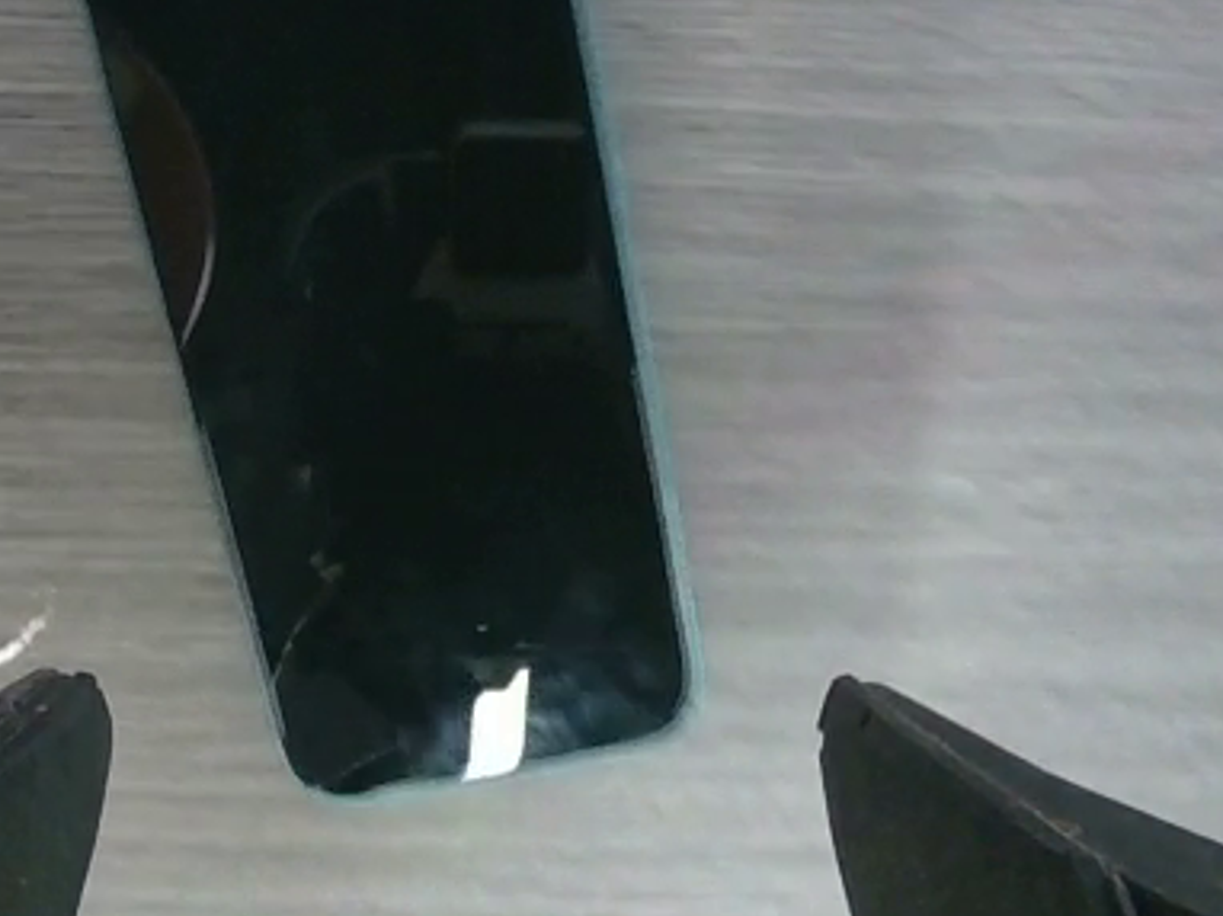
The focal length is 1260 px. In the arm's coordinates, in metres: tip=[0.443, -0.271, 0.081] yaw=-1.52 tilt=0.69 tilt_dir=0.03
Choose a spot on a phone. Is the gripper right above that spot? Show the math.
Phone: at (334, 8)
Spot straight below the gripper: (457, 612)
Offset right in the image: about -0.017 m
Offset up in the image: about 0.090 m
Image right, in the arm's axes = (cos(yaw), sin(yaw)) = (cos(-1.52), sin(-1.52)) = (0.051, -0.999)
Image up, in the arm's axes = (-sin(yaw), cos(yaw)) = (0.999, 0.051)
Move = offset right * image right + offset up * image up = -0.017 * (0.051, -0.999) + 0.090 * (0.999, 0.051) = (0.089, 0.022) m
Target = tip + move = (0.443, -0.271) + (0.089, 0.022) = (0.532, -0.249) m
Length of the move = sqrt(0.089^2 + 0.022^2) = 0.092 m
Lined up (within 0.02 m)? 0.092 >= 0.02, so no
